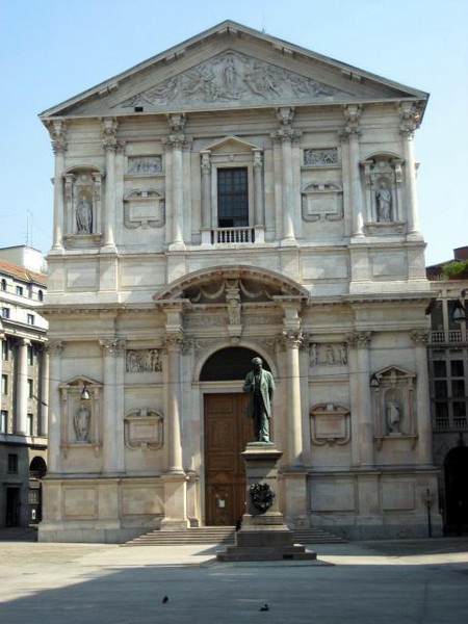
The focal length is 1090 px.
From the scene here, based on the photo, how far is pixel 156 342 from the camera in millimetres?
38656

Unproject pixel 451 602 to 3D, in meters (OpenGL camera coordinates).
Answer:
(3.20, -4.27, -16.03)

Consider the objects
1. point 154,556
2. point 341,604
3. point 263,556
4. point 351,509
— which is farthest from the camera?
point 351,509

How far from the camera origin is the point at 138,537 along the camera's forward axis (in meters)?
36.6

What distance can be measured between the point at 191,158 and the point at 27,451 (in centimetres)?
2719

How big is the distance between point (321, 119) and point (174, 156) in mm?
5547

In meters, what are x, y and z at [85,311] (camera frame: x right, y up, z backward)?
(-5.23, 0.02, -38.53)

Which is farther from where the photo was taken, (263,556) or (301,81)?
(301,81)

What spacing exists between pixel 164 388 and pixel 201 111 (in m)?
10.1

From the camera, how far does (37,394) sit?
209 ft

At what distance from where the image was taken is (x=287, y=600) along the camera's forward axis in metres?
16.4

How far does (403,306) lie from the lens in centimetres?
3797

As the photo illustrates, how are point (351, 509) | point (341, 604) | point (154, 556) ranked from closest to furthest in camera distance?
point (341, 604), point (154, 556), point (351, 509)

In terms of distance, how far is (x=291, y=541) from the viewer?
26062 millimetres

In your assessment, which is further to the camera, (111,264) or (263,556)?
(111,264)

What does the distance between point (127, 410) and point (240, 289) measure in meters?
5.82

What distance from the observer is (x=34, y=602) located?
1667cm

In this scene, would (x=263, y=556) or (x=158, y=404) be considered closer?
(x=263, y=556)

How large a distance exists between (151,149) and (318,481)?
13466 millimetres

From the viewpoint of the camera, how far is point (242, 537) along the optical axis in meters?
26.0

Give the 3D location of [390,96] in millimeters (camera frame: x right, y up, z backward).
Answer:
(5654, 7796, -39406)

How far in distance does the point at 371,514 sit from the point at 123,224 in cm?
1354

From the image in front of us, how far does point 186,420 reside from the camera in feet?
125
